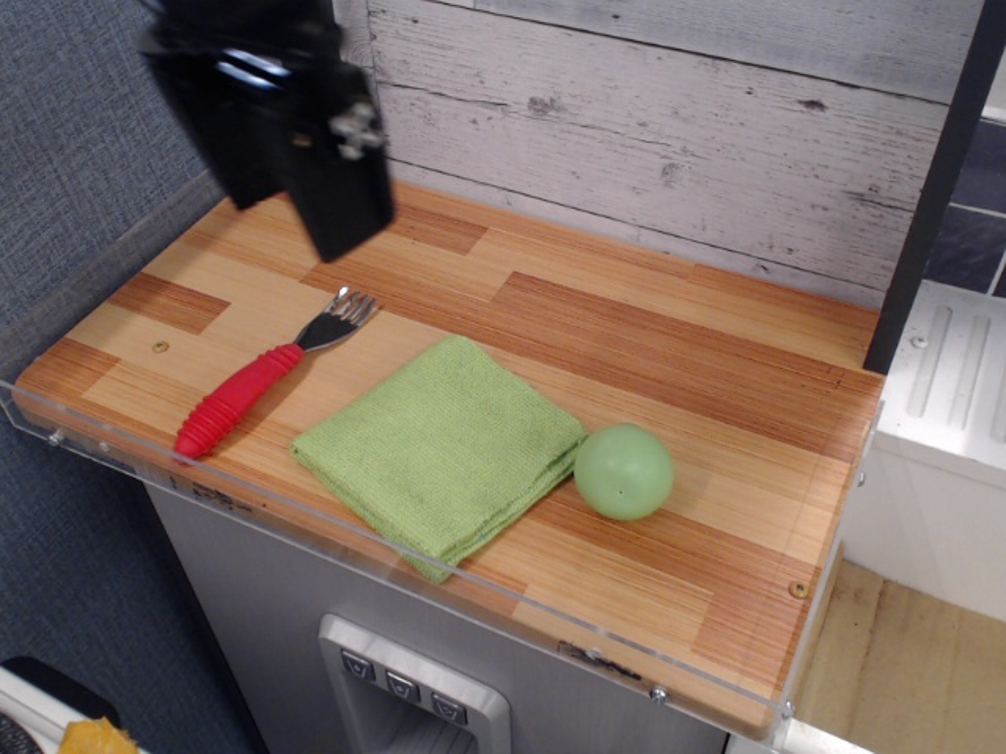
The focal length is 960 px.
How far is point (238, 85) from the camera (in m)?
0.263
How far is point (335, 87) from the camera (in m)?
0.227
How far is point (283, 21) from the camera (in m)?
0.234
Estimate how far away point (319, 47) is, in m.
0.217
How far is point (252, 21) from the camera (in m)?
0.240
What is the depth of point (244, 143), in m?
0.298
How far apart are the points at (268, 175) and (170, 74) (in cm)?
4.3
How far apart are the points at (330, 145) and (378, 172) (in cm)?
2.6
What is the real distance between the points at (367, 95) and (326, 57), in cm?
2.2
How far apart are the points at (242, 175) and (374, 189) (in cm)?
5.8
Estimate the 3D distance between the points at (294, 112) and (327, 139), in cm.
1.0
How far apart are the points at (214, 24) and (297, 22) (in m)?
0.023
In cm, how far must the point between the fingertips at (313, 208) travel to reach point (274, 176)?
2.6
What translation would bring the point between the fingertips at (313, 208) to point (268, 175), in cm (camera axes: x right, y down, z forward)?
-1.7, -1.3, 1.4
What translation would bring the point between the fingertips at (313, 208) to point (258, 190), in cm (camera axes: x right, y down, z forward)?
-2.0, -0.8, 1.4
